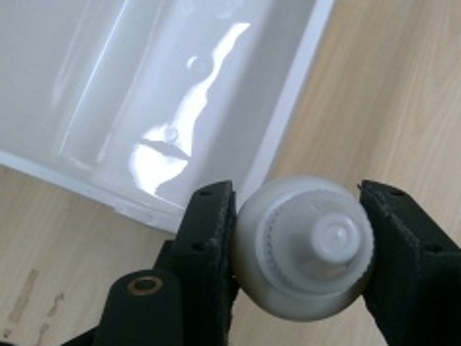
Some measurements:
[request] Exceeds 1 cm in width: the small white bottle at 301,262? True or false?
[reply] True.
